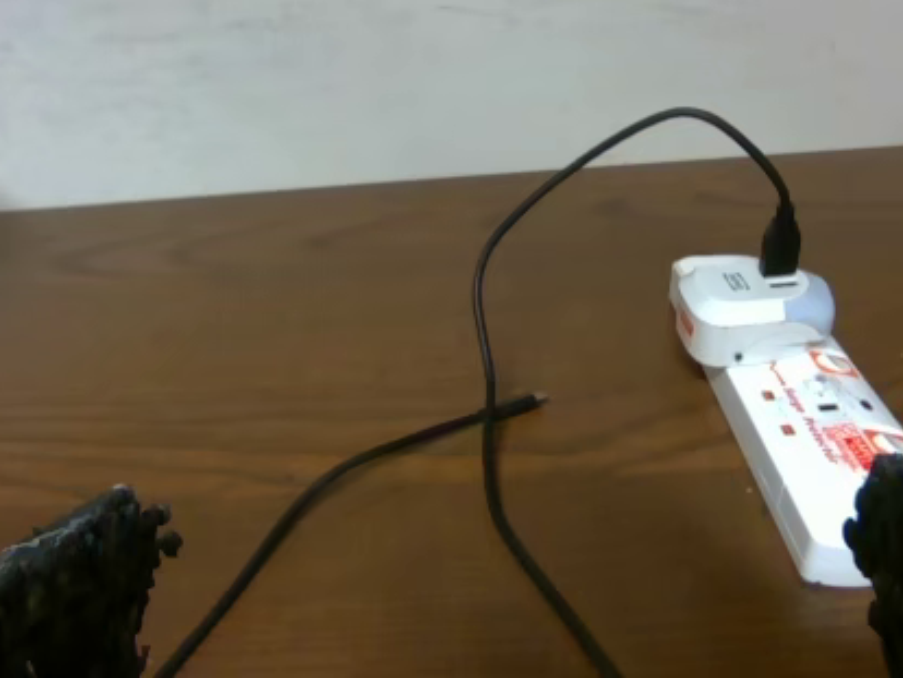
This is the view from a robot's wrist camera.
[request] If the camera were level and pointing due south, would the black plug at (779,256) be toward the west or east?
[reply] West
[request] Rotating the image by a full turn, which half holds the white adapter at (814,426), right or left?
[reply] Right
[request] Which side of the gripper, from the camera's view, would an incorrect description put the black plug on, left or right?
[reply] Left
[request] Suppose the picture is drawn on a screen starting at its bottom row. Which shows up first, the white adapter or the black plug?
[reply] The white adapter
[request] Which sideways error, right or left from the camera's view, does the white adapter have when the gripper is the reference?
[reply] Right
